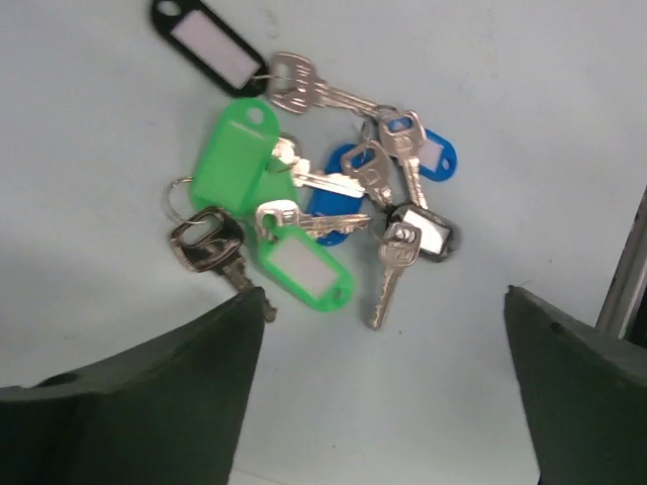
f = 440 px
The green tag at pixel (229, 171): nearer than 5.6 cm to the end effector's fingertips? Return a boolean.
False
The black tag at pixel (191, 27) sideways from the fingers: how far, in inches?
Left by 2.8 in.
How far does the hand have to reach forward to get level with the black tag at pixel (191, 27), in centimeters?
8.1 cm.
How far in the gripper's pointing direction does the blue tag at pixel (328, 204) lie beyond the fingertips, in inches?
2.1 in.
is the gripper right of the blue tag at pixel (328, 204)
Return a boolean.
True
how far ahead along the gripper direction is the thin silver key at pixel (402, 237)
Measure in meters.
0.048 m.
